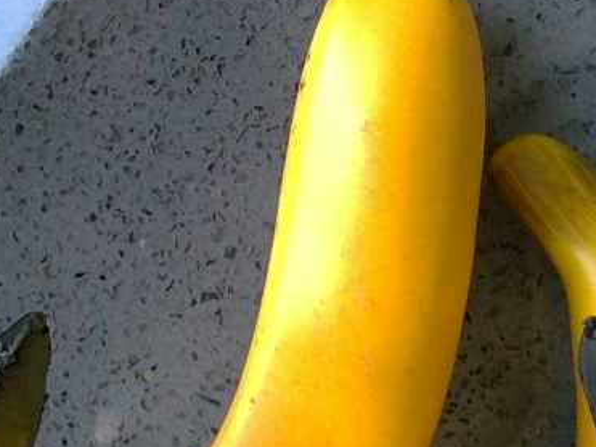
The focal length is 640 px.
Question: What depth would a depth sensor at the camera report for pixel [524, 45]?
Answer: 143 mm.

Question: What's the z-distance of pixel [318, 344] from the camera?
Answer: 111 mm.

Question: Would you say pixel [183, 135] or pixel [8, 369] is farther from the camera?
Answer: Pixel [183, 135].

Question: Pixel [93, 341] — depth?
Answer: 155 mm.

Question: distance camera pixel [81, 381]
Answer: 155 mm.

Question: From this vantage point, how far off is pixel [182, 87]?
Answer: 151 mm.

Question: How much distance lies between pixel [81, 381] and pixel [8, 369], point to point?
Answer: 77 mm.

